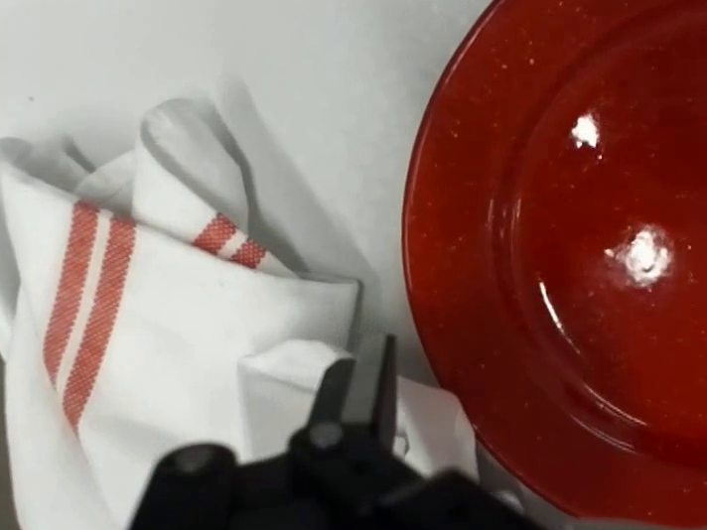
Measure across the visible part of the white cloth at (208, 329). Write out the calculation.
True span ~ 14.4 cm
Edges: (10, 345), (352, 319)
Span in the image = sqrt((352 - 10)**2 + (345 - 319)**2) = 343 px
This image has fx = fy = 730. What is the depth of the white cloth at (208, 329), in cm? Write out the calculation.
Depth = focal length * true span / span in the image = 730 * 14.4 / 343 = 30.6 cm
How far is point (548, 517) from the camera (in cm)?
32.1
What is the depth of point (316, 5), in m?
0.296
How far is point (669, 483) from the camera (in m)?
0.302
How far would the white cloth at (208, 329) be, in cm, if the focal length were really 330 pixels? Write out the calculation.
Depth = focal length * true span / span in the image = 330 * 14.4 / 343 = 13.9 cm
